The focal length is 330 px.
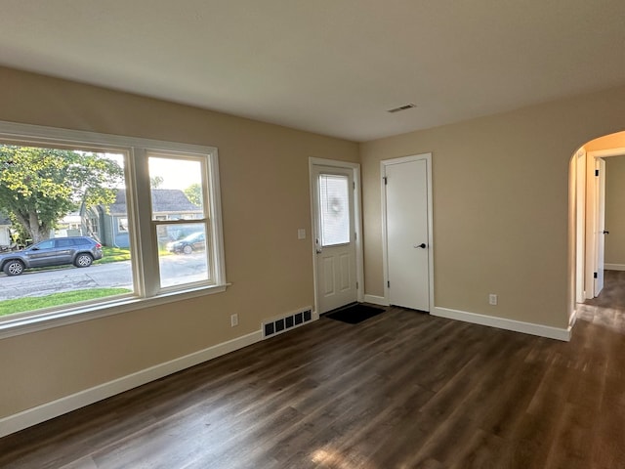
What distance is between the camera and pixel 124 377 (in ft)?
8.95

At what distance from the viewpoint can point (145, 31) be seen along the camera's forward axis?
6.11 feet

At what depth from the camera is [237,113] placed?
3.40 m

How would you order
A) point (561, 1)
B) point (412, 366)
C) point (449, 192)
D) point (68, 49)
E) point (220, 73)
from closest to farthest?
point (561, 1)
point (68, 49)
point (220, 73)
point (412, 366)
point (449, 192)

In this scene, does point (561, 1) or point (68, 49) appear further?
point (68, 49)

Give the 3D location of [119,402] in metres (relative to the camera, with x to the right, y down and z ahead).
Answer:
(-1.52, 1.32, 2.57)

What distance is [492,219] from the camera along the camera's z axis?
149 inches

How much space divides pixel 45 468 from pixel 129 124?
8.06 ft

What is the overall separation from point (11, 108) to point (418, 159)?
4071mm

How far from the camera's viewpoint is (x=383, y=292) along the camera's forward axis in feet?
16.2

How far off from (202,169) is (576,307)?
5.00 metres

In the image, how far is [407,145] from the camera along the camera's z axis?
4.45m

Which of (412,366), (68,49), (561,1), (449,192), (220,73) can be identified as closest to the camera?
(561,1)

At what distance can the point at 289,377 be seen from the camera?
2.87 metres

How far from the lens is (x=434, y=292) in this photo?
435cm

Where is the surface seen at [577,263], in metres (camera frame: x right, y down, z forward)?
(3.45, 0.37, 4.23)

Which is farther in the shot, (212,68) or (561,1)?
(212,68)

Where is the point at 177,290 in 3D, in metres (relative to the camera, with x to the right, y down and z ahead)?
(-1.29, 0.54, 3.10)

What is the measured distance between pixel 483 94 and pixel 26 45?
3.49 metres

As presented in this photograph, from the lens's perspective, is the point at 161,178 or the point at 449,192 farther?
the point at 449,192

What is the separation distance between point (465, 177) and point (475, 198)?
289mm

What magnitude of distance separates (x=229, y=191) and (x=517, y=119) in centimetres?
318

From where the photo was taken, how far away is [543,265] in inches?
137
